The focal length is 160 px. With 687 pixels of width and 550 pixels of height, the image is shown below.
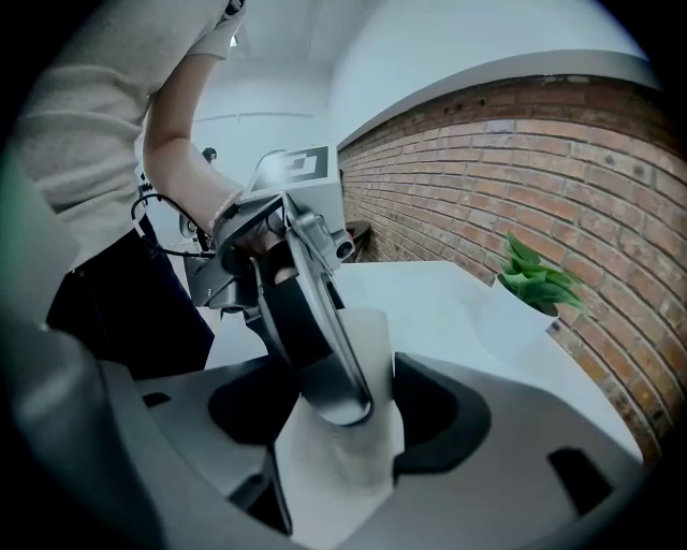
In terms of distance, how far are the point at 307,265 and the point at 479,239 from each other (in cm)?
65.5

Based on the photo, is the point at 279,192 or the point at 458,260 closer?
the point at 279,192

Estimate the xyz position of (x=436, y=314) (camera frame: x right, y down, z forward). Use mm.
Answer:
(158, 68, 262)

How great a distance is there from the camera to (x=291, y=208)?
10.3 centimetres

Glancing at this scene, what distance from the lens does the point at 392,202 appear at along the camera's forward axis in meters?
1.006

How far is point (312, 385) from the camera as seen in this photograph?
0.082 m

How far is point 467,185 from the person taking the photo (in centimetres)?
49.8

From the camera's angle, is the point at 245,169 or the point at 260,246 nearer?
the point at 260,246

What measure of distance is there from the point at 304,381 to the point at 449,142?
917 millimetres

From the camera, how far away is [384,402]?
6.1 centimetres

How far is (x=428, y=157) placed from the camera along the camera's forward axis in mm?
652

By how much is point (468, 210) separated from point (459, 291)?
40.0 centimetres

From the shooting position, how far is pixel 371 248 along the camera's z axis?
1337 mm

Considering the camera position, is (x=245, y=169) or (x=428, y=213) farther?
(x=245, y=169)

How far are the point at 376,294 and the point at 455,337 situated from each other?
0.504 ft

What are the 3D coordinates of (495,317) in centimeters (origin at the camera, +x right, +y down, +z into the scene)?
(20.7, 5.8, 17.6)

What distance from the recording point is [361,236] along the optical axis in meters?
1.212
